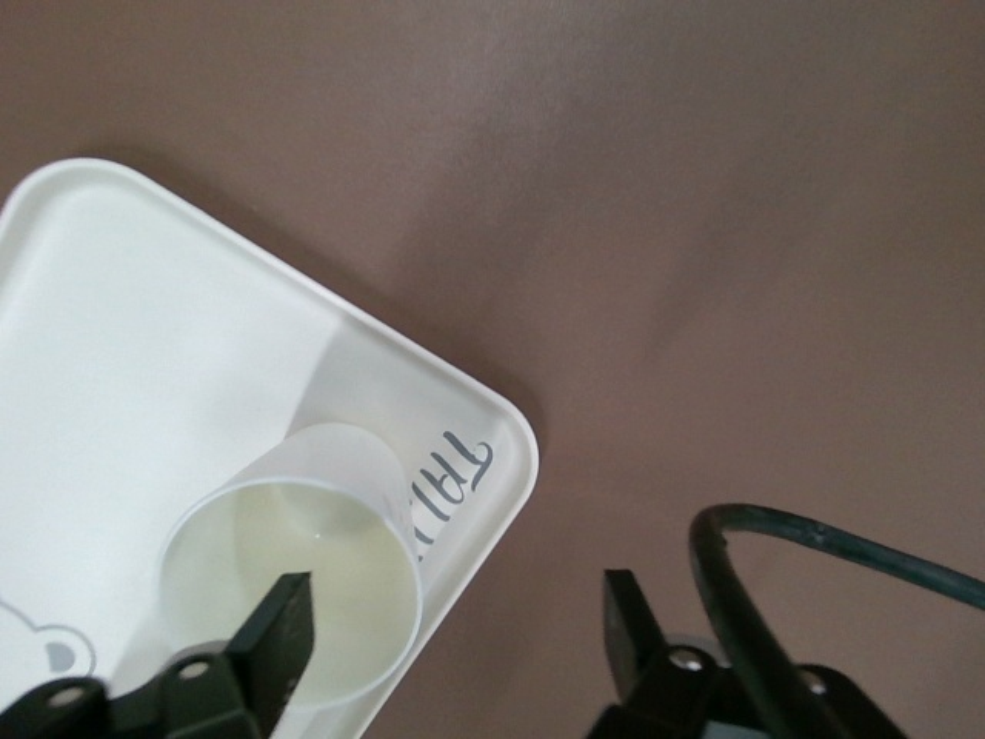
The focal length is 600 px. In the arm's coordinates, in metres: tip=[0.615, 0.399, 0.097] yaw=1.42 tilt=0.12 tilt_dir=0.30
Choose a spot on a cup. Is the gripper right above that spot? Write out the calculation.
Cup: at (319, 507)
Spot straight below the gripper: (456, 464)
Gap right in the image ≈ -0.057 m
Gap up in the image ≈ -0.015 m
Image right, in the arm's axes = (cos(yaw), sin(yaw)) = (cos(1.42), sin(1.42)) = (0.150, 0.989)
Image up, in the arm's axes = (-sin(yaw), cos(yaw)) = (-0.989, 0.150)
Move = gap right * image right + gap up * image up = -0.057 * (0.150, 0.989) + (-0.015) * (-0.989, 0.150) = (0.006, -0.059) m
New position = tip + move = (0.615, 0.399) + (0.006, -0.059) = (0.621, 0.340) m
Distance to move = sqrt(0.006^2 + (-0.059)^2) = 0.059 m
Lined up (within 0.02 m)? 0.059 >= 0.02, so no
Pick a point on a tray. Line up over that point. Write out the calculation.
Tray: at (165, 350)
Spot straight below the gripper: (456, 464)
Gap right in the image ≈ -0.113 m
Gap up in the image ≈ 0.053 m
Image right, in the arm's axes = (cos(yaw), sin(yaw)) = (cos(1.42), sin(1.42)) = (0.150, 0.989)
Image up, in the arm's axes = (-sin(yaw), cos(yaw)) = (-0.989, 0.150)
Move = gap right * image right + gap up * image up = -0.113 * (0.150, 0.989) + 0.053 * (-0.989, 0.150) = (-0.069, -0.104) m
New position = tip + move = (0.615, 0.399) + (-0.069, -0.104) = (0.546, 0.295) m
Distance to move = sqrt((-0.069)^2 + (-0.104)^2) = 0.125 m
Lined up before the move (within 0.02 m)? 0.125 >= 0.02, so no
